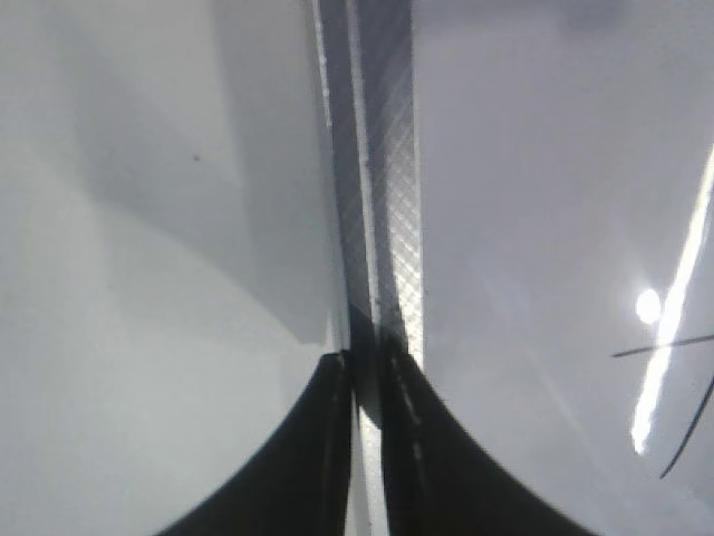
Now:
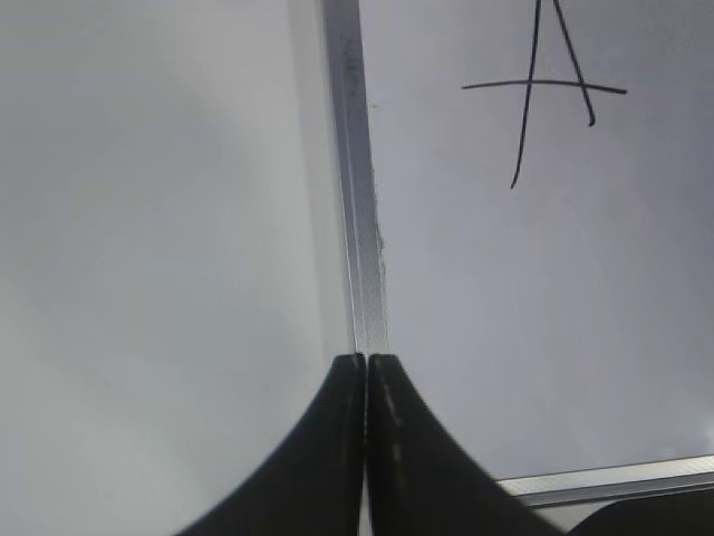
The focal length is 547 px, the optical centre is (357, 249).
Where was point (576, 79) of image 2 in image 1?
out of view
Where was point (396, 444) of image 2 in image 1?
on the gripper
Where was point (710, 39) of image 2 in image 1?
out of view
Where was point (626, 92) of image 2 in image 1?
out of view
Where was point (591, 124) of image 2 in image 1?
out of view
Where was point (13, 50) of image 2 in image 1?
out of view
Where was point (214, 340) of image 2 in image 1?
out of view
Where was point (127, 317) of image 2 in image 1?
out of view
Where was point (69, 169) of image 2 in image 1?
out of view
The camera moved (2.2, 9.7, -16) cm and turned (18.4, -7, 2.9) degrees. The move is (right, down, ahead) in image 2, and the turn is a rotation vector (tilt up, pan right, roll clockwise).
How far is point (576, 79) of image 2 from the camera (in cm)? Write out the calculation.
Same point in image 1: out of view, so can't triangulate
Depth ≈ 27.6 cm
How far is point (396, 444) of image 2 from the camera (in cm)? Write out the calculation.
Same point in image 1: it moves with the camera, so can't triangulate
Depth ≈ 8.1 cm
